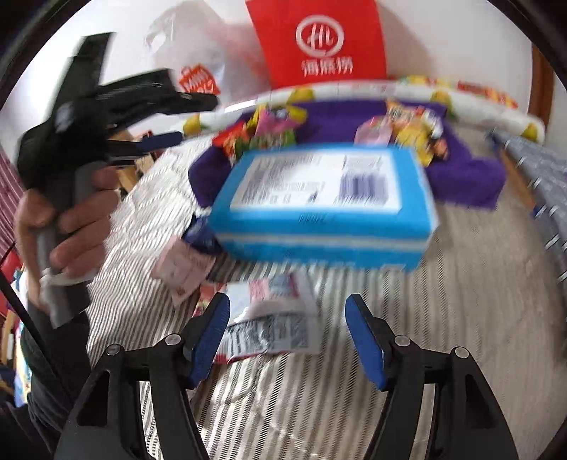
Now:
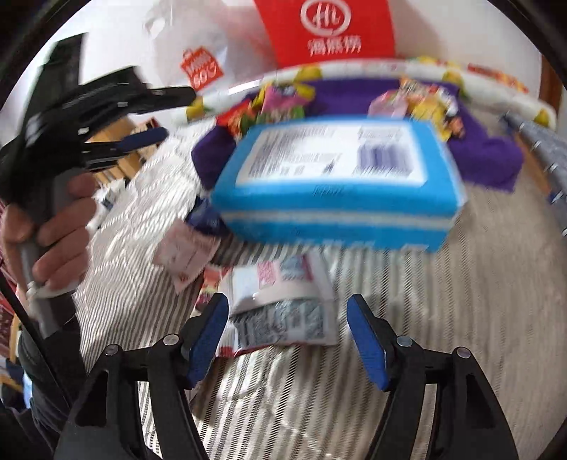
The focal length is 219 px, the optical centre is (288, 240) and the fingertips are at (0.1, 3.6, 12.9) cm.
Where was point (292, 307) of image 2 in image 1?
[278, 321]
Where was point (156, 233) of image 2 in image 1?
[153, 247]
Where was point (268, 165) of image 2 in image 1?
[259, 193]
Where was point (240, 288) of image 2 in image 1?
[234, 302]
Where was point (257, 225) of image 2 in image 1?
[249, 245]
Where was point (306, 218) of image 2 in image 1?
[293, 241]
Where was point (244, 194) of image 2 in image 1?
[237, 219]
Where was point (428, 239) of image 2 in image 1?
[405, 260]
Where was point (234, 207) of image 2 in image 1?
[228, 229]
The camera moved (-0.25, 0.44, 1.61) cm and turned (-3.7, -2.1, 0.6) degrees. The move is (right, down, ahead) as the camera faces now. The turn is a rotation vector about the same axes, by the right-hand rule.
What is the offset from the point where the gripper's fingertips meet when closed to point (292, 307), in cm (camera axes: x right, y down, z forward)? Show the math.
Same point in image 1: (278, 321)
Lens distortion: small
Without the rotation = (278, 321) rotated by (3.7, 2.1, -0.6) degrees = (287, 305)
Shift in x = 287 - 292 = -5 px, too small to triangulate
Depth: about 11.6 cm
Right of the camera: about 0.2 cm
Down from the camera: about 3.7 cm
From the fingertips = (right, down, depth) - fingertips = (0.2, 3.7, 11.6) - (0.1, 3.6, 12.9) = (0.1, 0.1, -1.3) cm
Would the fingertips close on that exact spot? yes
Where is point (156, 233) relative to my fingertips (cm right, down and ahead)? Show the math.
Same point in image 1: (153, 247)
Lens distortion: too large to triangulate
Depth: about 22.9 cm
Right of the camera: about -15.9 cm
Down from the camera: about -0.9 cm
From the fingertips = (right, down, depth) - fingertips = (-15.9, -0.9, 22.9) - (0.1, 3.6, 12.9) = (-16.0, -4.5, 10.0) cm
Would the fingertips close on that exact spot? no
